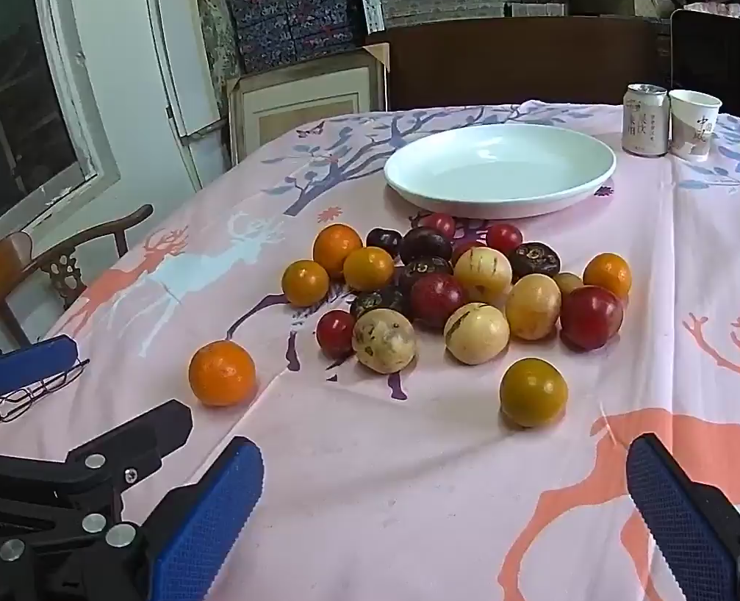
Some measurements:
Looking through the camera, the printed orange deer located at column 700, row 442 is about 168 millimeters away.
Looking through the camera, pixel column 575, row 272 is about 298 millimeters away.
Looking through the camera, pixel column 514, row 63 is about 1127 millimeters away.
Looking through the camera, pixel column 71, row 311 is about 428 millimeters away.
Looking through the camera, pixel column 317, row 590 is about 164 millimeters away.
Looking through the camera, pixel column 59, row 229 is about 1191 millimeters away.
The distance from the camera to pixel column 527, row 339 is 255 millimeters.
